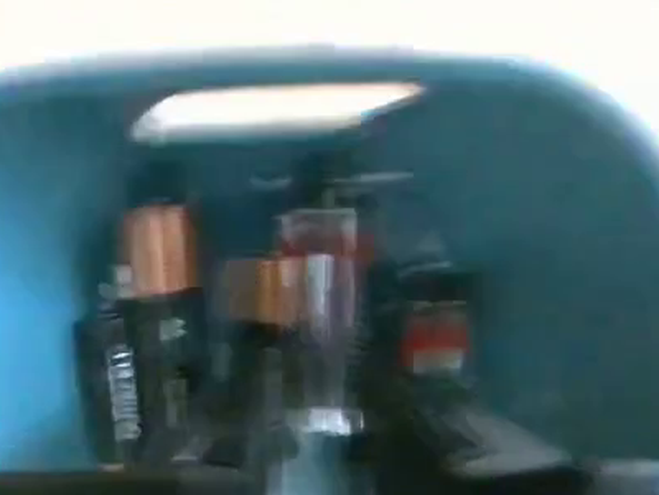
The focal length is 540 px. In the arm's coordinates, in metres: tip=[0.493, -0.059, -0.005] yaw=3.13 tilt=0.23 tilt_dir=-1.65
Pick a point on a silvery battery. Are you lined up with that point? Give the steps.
Silvery battery: at (317, 381)
Going straight down, the gripper lands at: (313, 354)
Gap right in the image ≈ 0.000 m
Gap up in the image ≈ -0.006 m
Image right, in the arm's axes = (cos(yaw), sin(yaw)) = (cos(3.13), sin(3.13)) = (-1.000, 0.012)
Image up, in the arm's axes = (-sin(yaw), cos(yaw)) = (-0.012, -1.000)
Move = gap right · image right + gap up · image up = 0.000 · (-1.000, 0.012) + (-0.006) · (-0.012, -1.000) = (0.000, 0.006) m
New position = tip + move = (0.493, -0.059) + (0.000, 0.006) = (0.493, -0.053) m
Distance to move = √(0.000² + 0.006²) = 0.006 m
Lined up (within 0.02 m)? 0.006 < 0.02, so yes
